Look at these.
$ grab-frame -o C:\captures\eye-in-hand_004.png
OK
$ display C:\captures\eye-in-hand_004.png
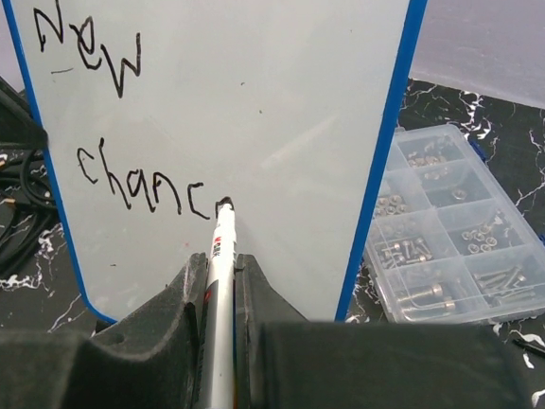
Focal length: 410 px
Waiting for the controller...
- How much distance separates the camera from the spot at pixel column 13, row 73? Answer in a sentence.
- From the viewpoint of this photo, the spot at pixel column 13, row 73 is 622 mm away.
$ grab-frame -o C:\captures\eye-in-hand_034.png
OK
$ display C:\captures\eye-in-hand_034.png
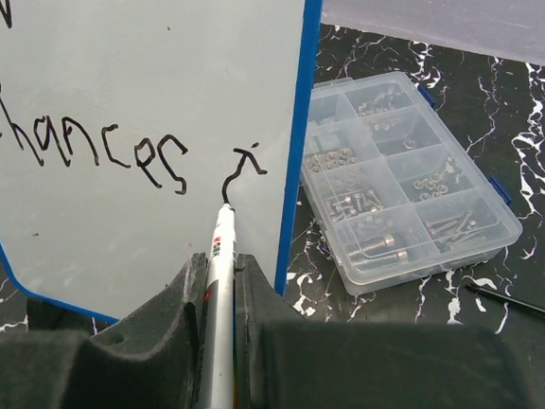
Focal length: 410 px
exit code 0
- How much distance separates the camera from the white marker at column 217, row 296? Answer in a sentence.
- From where the picture was taken, the white marker at column 217, row 296 is about 111 mm away.
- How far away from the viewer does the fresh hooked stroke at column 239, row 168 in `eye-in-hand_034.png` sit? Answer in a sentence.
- The camera sees the fresh hooked stroke at column 239, row 168 in `eye-in-hand_034.png` at a depth of 189 mm.
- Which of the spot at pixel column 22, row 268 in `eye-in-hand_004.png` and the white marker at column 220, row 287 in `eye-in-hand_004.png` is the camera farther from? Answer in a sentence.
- Out of the spot at pixel column 22, row 268 in `eye-in-hand_004.png` and the white marker at column 220, row 287 in `eye-in-hand_004.png`, the one further from the camera is the spot at pixel column 22, row 268 in `eye-in-hand_004.png`.
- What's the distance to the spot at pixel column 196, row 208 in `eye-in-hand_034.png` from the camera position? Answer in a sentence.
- The spot at pixel column 196, row 208 in `eye-in-hand_034.png` is at a depth of 209 mm.
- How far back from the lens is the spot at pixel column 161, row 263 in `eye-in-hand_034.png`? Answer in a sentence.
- The distance from the camera to the spot at pixel column 161, row 263 in `eye-in-hand_034.png` comes out to 239 mm.
